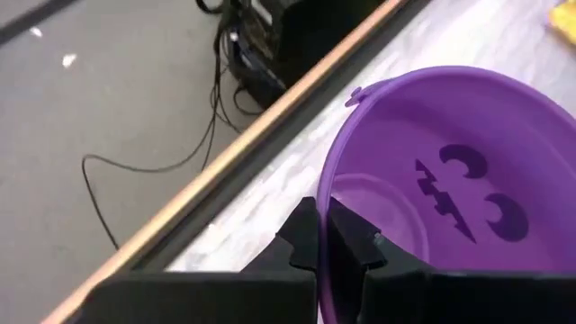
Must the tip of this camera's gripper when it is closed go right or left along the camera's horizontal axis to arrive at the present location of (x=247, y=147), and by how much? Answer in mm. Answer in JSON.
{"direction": "left", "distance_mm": 44}

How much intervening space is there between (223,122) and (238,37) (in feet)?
1.112

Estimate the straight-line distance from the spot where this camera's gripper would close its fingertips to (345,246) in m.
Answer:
0.039

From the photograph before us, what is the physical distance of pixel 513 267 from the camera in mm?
143

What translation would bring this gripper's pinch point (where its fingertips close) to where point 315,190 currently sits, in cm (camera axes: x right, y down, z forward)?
(1.1, 0.2, 13.3)

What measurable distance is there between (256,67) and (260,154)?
0.803 metres

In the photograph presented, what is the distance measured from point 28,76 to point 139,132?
1.542ft

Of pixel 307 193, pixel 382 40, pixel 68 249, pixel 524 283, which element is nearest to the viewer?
pixel 524 283

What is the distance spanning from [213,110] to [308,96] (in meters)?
0.949

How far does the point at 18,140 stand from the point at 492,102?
1367 millimetres

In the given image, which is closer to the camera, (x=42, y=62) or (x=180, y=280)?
(x=180, y=280)

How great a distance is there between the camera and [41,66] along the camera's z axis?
1.093 m

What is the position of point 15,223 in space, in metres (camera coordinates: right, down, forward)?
(-0.899, 0.194, 0.945)

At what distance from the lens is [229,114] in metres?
1.124

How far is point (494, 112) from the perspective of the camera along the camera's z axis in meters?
0.139

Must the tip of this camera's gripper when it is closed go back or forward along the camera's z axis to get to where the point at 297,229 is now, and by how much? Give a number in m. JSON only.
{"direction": "back", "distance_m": 0.031}

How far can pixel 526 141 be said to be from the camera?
140 millimetres

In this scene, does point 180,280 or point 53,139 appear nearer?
point 180,280

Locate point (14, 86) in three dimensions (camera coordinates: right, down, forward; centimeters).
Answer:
(-101.0, -28.5, 105.8)

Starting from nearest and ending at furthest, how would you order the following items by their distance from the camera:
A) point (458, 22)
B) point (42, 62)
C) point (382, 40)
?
1. point (382, 40)
2. point (458, 22)
3. point (42, 62)

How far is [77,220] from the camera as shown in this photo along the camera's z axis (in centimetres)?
97.1

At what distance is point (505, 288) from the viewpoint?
0.114ft

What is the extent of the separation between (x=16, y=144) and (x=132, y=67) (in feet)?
1.568

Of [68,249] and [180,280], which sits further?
[68,249]

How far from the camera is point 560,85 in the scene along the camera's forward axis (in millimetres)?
317

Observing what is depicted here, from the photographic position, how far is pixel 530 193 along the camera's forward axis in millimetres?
145

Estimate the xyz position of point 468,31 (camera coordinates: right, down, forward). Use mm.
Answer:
(196, -147, 318)
